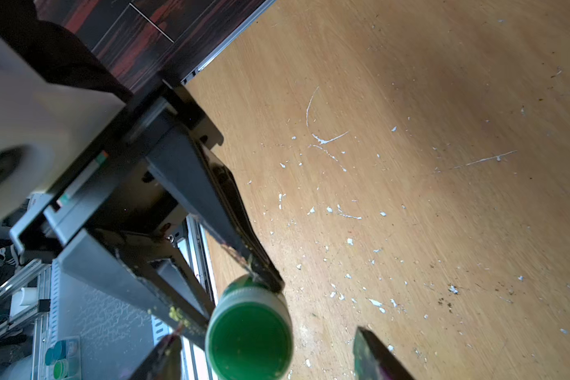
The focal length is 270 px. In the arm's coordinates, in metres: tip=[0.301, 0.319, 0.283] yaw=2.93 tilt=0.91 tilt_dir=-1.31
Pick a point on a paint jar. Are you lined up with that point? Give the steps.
Paint jar: pixel (248, 333)
Going straight down, the gripper lands at: (262, 348)
Error right in the picture: about -0.003 m
Error up in the picture: about 0.004 m
Picture right, in the arm's axes = (cos(yaw), sin(yaw)) = (cos(2.93), sin(2.93)) = (-0.978, 0.210)
Picture up, in the arm's axes = (-sin(yaw), cos(yaw)) = (-0.210, -0.978)
Move = error right * picture right + error up * picture up = -0.003 * (-0.978, 0.210) + 0.004 * (-0.210, -0.978) = (0.002, -0.005) m
Target = tip + move = (0.301, 0.319) + (0.002, -0.005) = (0.303, 0.314) m
Distance to move = sqrt(0.002^2 + (-0.005)^2) = 0.005 m
Lined up (within 0.02 m)? 0.005 < 0.02, so yes
